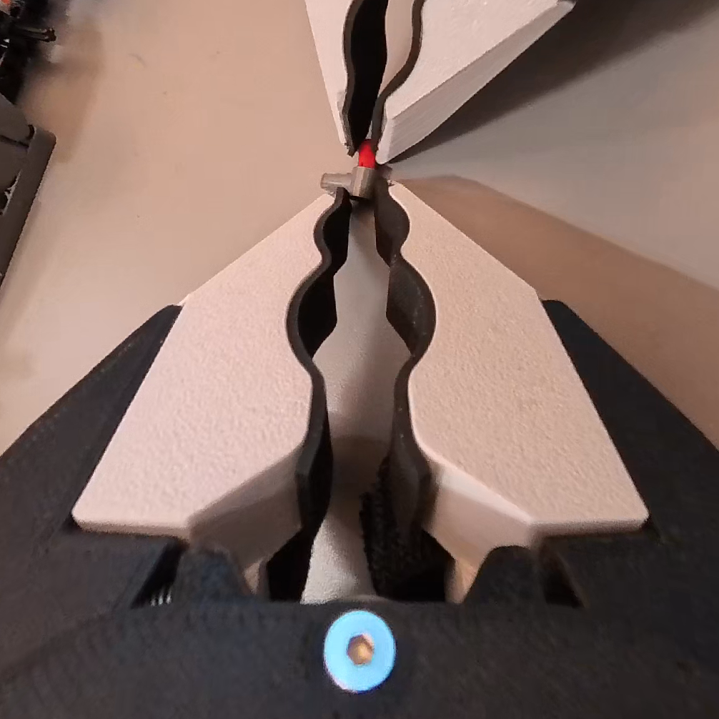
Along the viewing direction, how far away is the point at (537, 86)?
13.4 cm.
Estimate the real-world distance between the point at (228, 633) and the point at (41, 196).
18.2 cm.
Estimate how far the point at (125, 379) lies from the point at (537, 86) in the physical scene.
11.7 cm.
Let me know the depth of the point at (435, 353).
8.6 cm.
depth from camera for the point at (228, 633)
5.6 cm.
